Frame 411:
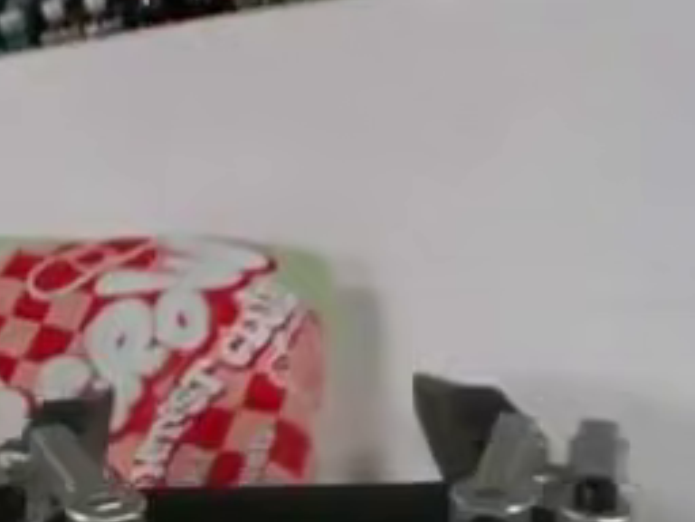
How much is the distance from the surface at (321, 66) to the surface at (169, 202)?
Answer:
It comes to 121 millimetres.
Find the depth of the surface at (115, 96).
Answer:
The surface at (115, 96) sits about 474 millimetres away.
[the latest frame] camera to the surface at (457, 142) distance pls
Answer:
Somewhere near 381 millimetres.
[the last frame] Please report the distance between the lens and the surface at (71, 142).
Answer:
The camera is 443 millimetres from the surface at (71, 142).
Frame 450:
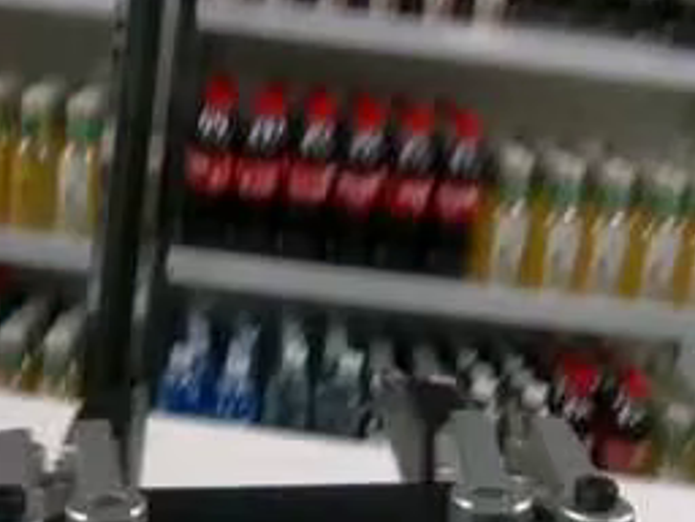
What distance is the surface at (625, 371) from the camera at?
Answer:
1438 millimetres or so.
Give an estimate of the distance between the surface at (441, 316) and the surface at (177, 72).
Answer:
About 646 millimetres apart.
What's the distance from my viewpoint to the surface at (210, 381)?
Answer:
The depth is 1312 millimetres.
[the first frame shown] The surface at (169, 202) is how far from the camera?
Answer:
It's about 385 millimetres away.
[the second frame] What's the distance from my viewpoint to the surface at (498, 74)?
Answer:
About 1576 millimetres from the camera.
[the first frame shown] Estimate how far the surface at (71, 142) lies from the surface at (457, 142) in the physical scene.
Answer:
I'd say 196 millimetres.
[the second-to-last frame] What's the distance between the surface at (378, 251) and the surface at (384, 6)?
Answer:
I'd say 208 millimetres.
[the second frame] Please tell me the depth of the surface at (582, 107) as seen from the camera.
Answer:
It's roughly 1620 millimetres from the lens.
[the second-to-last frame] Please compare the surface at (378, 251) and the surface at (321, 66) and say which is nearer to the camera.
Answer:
The surface at (378, 251), I think.
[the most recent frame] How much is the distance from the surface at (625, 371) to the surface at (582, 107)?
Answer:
Straight line: 474 millimetres.
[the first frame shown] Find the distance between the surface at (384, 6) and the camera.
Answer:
I'd say 493 millimetres.
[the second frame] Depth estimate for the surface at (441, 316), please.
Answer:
Estimated at 1546 millimetres.
